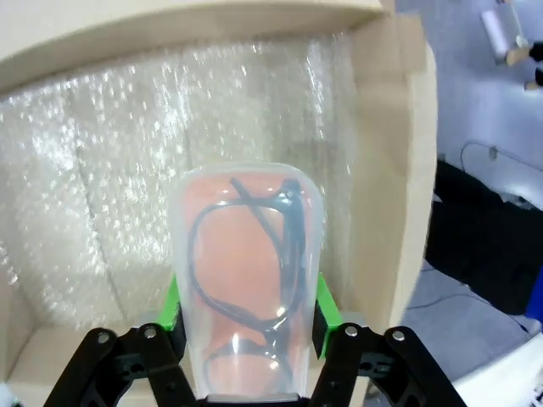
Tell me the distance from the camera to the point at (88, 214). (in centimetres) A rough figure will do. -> It's roughly 23 cm from the lens.
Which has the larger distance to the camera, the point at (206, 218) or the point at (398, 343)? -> That's the point at (206, 218).
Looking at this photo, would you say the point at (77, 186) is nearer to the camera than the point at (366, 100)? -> no
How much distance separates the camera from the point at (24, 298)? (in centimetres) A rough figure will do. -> Approximately 25 cm.
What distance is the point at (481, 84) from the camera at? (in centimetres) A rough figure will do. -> Approximately 119 cm.
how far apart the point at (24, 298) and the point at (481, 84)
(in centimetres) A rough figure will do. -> 177 cm or so.
